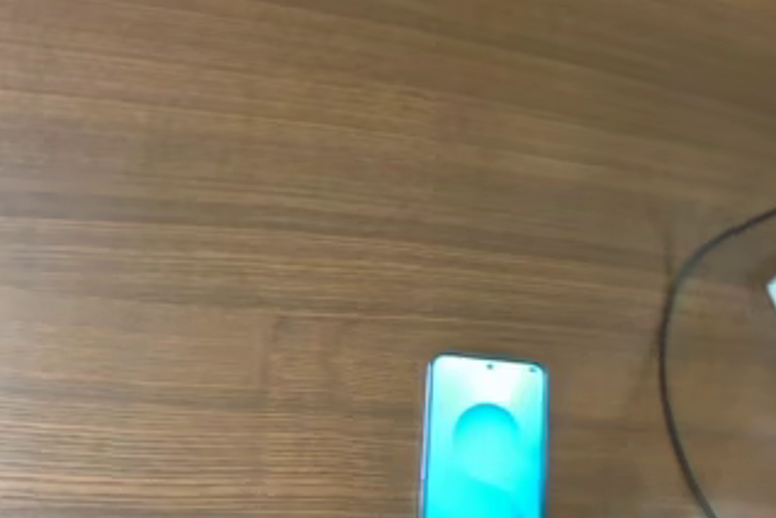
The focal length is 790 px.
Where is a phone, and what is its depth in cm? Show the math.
Pixel: (485, 402)
Edges: (422, 492), (544, 496)
Size in the image = √((544 − 422)² + (496 − 492)²) = 122 px
Actual size ≈ 6.8 cm
Distance from the camera = focal length × actual size / size in the image = 790 × 6.8 / 122 = 44.0 cm
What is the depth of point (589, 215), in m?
0.498
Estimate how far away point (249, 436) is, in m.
0.406
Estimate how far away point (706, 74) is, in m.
0.554
